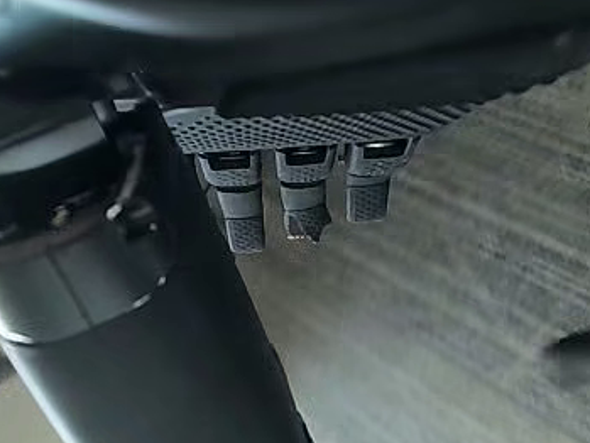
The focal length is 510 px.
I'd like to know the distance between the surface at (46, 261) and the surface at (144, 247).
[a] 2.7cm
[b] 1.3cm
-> [b]
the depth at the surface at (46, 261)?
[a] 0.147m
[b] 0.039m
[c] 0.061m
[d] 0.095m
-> [c]
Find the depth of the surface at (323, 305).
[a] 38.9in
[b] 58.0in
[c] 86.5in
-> [a]
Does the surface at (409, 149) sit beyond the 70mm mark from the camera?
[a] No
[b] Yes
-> [b]
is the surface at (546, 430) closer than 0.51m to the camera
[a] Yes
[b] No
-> [b]
